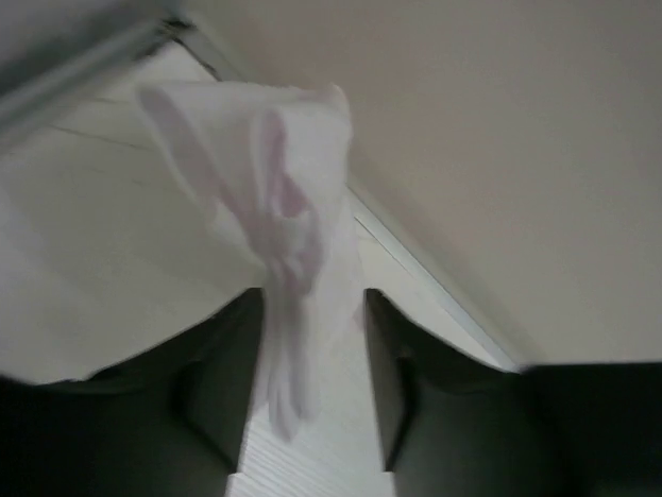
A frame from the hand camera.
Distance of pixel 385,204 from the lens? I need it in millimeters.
410 millimeters

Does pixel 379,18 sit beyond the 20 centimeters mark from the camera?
yep

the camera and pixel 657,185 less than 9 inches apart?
nope

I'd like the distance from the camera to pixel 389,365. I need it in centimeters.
9.6 centimeters

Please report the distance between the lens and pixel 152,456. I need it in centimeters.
6.2 centimeters

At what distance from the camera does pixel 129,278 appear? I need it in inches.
10.5 inches

